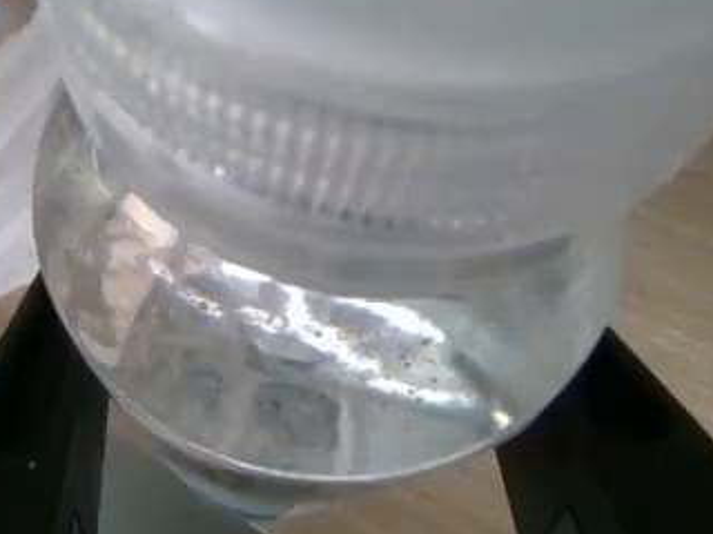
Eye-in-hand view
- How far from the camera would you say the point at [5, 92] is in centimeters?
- 30.5 centimeters
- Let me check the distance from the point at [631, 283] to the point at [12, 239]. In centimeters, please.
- 29.5 centimeters
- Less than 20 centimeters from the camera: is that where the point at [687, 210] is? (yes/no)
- no
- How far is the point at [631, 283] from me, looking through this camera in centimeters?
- 33.9 centimeters
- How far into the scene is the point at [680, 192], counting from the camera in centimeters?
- 34.8 centimeters
